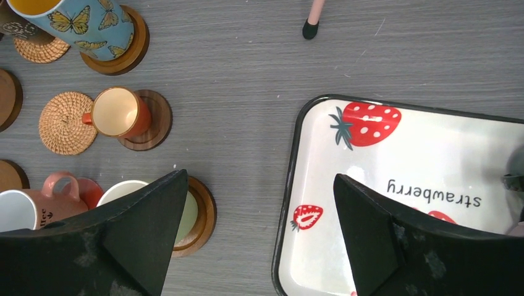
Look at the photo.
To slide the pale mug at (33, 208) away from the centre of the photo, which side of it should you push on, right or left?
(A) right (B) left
A
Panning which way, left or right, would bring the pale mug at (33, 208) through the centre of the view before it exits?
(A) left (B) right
A
